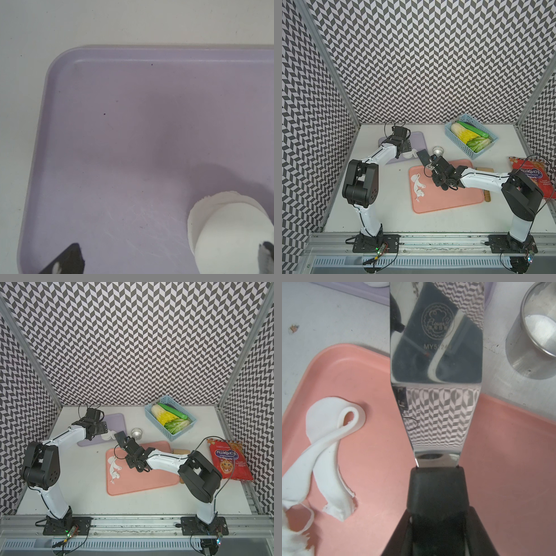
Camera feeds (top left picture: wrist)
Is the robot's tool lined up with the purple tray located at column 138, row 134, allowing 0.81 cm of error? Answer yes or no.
No
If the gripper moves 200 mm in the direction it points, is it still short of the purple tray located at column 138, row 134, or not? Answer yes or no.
No
